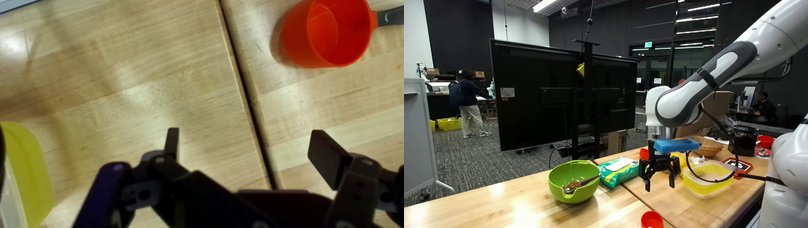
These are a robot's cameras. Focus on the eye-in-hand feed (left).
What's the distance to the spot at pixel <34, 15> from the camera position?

roughly 8.3 inches

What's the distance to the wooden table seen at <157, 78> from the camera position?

roughly 8.7 inches

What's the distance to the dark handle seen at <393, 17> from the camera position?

roughly 7.7 inches

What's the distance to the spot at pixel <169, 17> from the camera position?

roughly 8.4 inches

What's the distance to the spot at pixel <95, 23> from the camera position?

roughly 8.4 inches

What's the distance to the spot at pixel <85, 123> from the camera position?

roughly 8.9 inches

